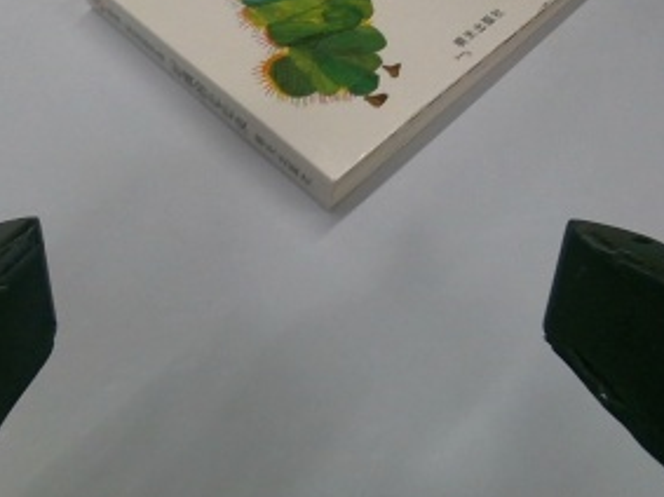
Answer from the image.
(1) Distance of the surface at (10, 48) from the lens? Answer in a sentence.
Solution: The surface at (10, 48) lies at roughly 17.4 centimetres from the camera.
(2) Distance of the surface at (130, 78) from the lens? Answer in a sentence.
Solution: The surface at (130, 78) lies at roughly 17.3 centimetres from the camera.
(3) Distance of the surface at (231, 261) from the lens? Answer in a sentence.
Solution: The surface at (231, 261) lies at roughly 14.6 centimetres from the camera.
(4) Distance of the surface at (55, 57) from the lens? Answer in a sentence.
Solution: The surface at (55, 57) lies at roughly 17.4 centimetres from the camera.
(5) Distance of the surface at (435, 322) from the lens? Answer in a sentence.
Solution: The surface at (435, 322) lies at roughly 14.5 centimetres from the camera.
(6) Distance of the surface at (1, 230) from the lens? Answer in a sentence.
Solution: The surface at (1, 230) lies at roughly 7.5 centimetres from the camera.
